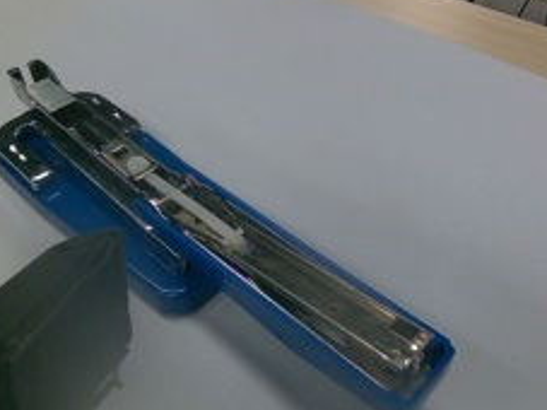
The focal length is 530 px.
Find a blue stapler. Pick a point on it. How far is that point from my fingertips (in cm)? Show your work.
Where the fingertips would meet: pixel (349, 246), depth: about 11.2 cm
Blue stapler: pixel (100, 174), depth: about 20.2 cm
Forward = object depth - fingertip depth = 20.2 - 11.2 = 9.0 cm
Right of the fingertips: about -8.9 cm
Down from the fingertips: about -2.2 cm
Distance = sqrt(forward^2 + right^2 + down^2) = sqrt(9.0^2 + (-8.9)^2 + (-2.2)^2) = 12.8 cm
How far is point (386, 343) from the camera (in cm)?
13.4
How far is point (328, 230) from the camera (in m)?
0.214
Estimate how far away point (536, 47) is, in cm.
35.6
